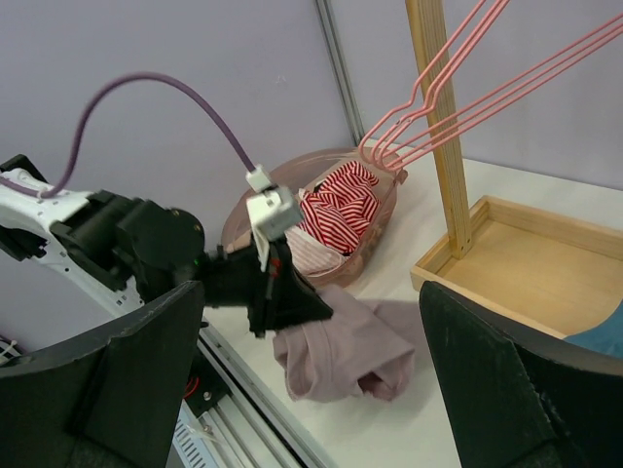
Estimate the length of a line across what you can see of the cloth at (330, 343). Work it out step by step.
True size ≈ 17.1 cm
Edge pixels: (274, 343), (415, 343)
Apparent size = 415 − 274 = 141 px
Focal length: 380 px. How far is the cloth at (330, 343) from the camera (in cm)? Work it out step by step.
Depth = focal length × true size ÷ apparent size = 380 × 17.1 ÷ 141 = 46.1 cm
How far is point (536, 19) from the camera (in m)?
0.643
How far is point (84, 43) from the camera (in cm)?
68.8
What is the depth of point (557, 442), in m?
0.067
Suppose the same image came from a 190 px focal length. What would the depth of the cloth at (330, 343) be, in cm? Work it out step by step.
Depth = focal length × true size ÷ apparent size = 190 × 17.1 ÷ 141 = 23.0 cm
